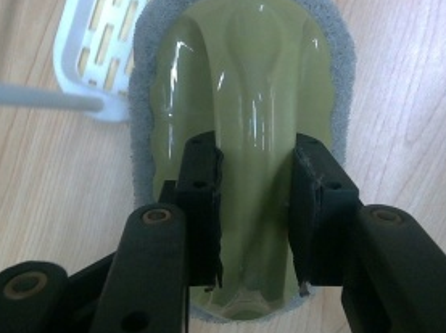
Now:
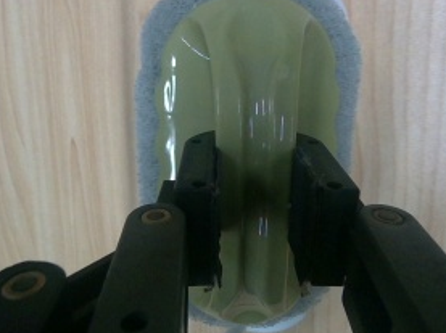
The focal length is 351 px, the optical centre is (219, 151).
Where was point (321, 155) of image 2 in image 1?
on the gripper
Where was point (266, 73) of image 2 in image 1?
moved
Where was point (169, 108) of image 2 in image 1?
moved
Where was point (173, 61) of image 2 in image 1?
moved
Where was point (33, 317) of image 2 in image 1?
on the gripper
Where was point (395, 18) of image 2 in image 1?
out of view
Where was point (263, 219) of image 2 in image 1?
moved
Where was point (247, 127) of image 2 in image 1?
moved
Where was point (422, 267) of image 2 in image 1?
on the gripper
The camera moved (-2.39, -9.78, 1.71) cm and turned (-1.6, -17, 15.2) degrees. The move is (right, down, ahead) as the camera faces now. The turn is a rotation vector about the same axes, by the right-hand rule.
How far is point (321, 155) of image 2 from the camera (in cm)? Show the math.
In image 1: it moves with the camera, so can't triangulate
Depth by eye ~ 9.1 cm
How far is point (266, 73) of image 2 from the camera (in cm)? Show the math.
In image 1: it moved, so can't triangulate
Depth by eye ~ 9.2 cm
